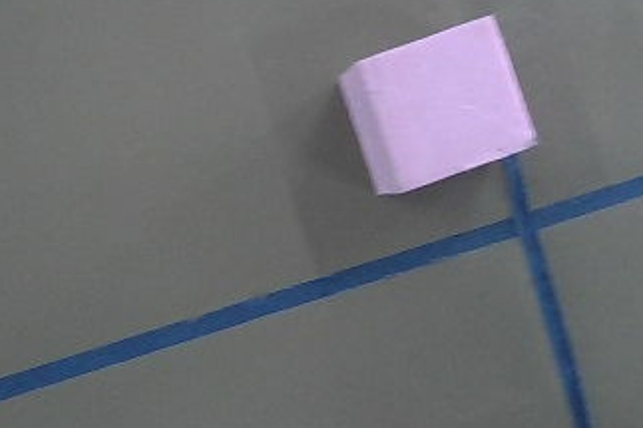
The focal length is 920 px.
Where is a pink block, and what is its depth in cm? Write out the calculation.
Position in the image: (438, 110)
Edge pixels: (358, 134), (515, 79)
Apparent span = √((515 - 358)² + (134 - 79)²) = 166 px
Real span ≈ 7.5 cm
Distance from the camera = focal length × real span / apparent span = 920 × 7.5 / 166 = 41.6 cm
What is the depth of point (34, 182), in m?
0.428
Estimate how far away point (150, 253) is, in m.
0.431
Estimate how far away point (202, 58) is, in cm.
44.3
